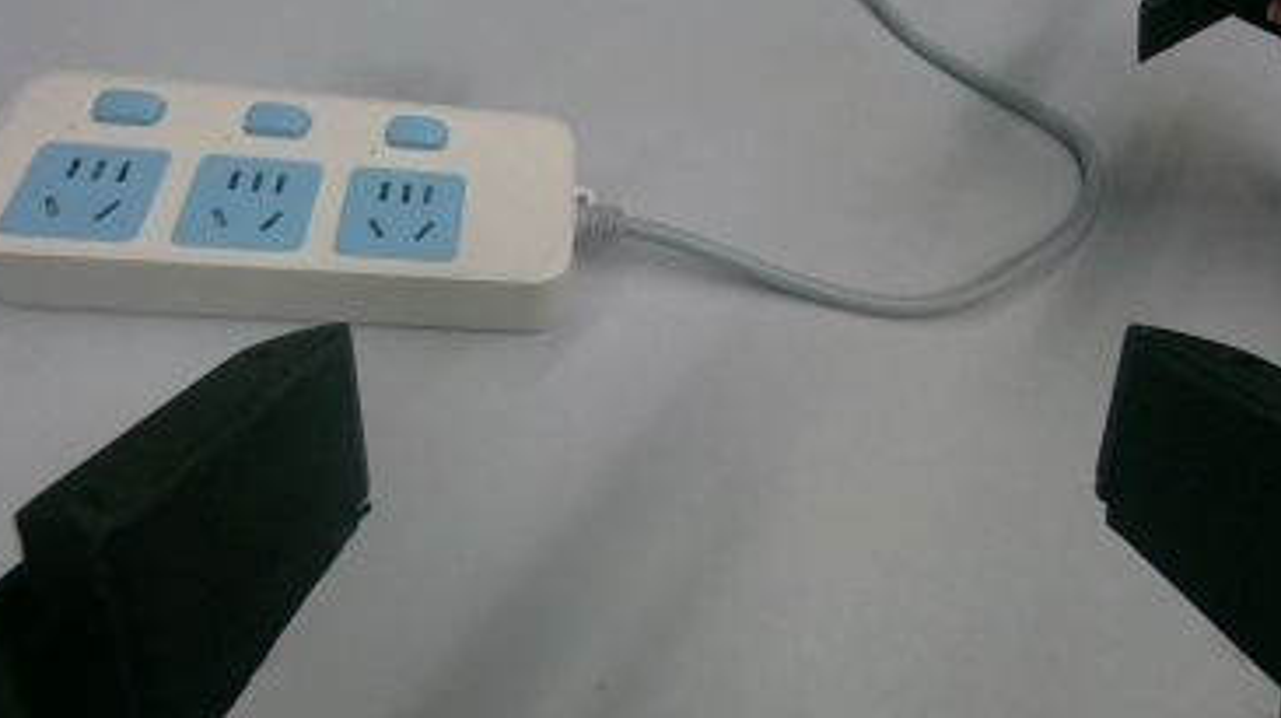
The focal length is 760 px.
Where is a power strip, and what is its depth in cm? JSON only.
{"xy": [159, 197], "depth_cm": 21.2}
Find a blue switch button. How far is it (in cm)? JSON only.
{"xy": [127, 106], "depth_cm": 22.5}
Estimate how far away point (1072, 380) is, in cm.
27.4
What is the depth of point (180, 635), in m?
0.060
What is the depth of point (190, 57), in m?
0.284
